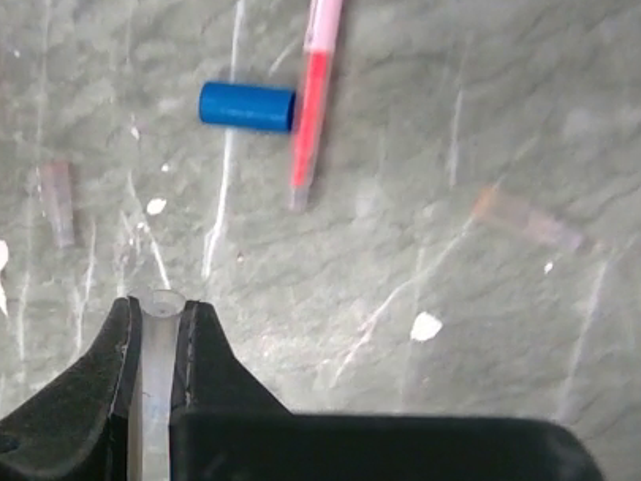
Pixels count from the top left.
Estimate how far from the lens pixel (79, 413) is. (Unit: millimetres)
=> 82 mm
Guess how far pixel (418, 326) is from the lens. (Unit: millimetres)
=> 247 mm
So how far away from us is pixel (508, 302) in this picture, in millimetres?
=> 239 mm
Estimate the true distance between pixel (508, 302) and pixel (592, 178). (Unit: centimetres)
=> 4.7 cm
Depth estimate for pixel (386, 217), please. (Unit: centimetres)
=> 24.0 cm
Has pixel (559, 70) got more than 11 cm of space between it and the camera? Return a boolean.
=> true
